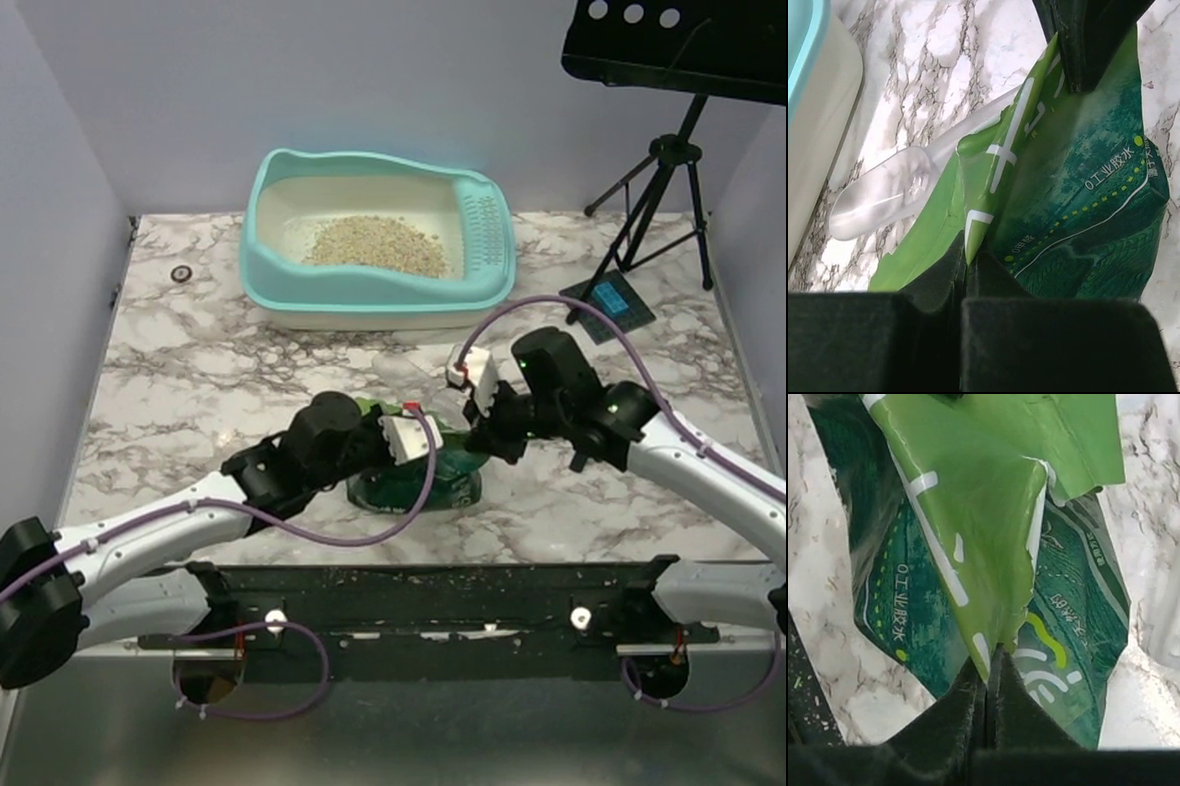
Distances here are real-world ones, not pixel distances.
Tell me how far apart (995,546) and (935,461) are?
2.6cm

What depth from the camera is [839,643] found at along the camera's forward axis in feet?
0.985

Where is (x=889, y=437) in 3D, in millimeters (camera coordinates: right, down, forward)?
(-20, -33, 108)

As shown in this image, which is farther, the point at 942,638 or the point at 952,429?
the point at 942,638

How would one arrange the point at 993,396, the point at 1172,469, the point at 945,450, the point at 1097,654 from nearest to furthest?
the point at 945,450, the point at 993,396, the point at 1097,654, the point at 1172,469

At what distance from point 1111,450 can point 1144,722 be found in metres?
0.176

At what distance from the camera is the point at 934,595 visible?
160mm

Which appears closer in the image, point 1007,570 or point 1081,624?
point 1007,570

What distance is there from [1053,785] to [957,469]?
0.312 feet

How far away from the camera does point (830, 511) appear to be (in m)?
0.299

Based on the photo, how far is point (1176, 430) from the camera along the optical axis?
0.899 ft

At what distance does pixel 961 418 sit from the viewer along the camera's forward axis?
12.5cm

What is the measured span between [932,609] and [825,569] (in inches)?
6.36

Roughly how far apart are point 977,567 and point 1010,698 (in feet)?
0.107

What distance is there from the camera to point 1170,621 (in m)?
0.276

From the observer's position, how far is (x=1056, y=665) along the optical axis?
0.158 metres

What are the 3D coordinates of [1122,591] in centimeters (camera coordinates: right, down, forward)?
(5.4, 0.0, 18.5)

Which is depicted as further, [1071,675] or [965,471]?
[1071,675]

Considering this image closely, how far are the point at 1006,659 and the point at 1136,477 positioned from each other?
7.28 inches

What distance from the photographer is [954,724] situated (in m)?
0.091

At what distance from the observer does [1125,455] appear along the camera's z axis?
278 mm

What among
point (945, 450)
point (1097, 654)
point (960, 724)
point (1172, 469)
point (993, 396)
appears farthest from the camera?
point (1172, 469)

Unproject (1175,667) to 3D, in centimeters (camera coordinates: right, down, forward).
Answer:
(11.2, 4.5, 27.6)
